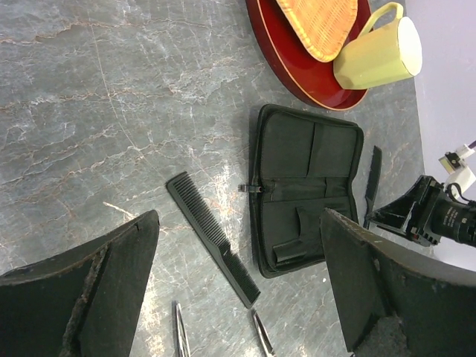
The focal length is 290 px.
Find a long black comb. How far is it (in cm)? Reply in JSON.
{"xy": [186, 195], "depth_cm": 30.6}
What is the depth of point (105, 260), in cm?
9.1
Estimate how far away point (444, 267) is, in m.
0.078
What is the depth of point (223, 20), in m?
0.348
